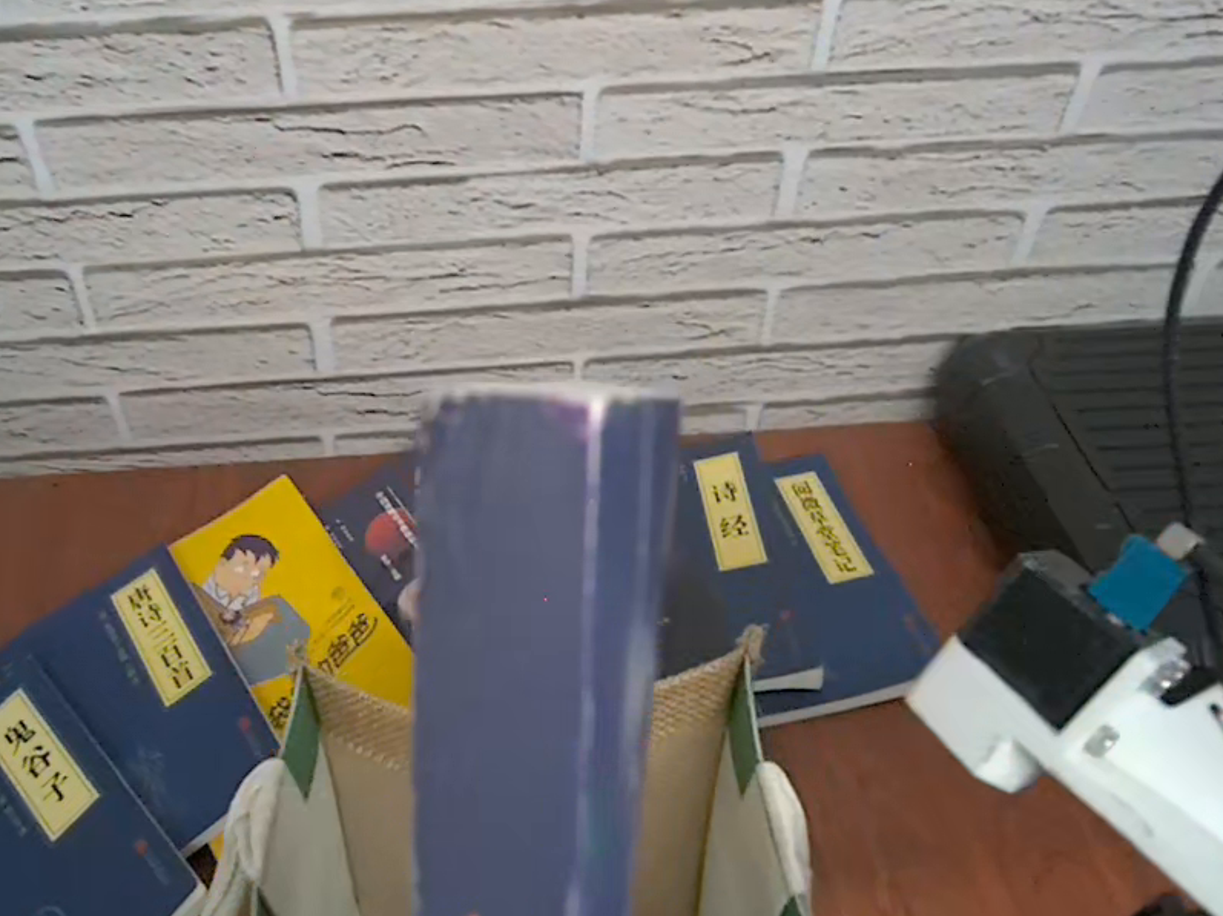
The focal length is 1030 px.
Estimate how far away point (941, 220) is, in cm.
67.0
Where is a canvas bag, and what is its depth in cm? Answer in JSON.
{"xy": [310, 879], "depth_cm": 37.3}
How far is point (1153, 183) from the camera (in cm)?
66.3
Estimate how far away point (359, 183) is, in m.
0.620
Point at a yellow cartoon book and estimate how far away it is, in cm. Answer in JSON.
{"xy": [270, 573], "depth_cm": 64.3}
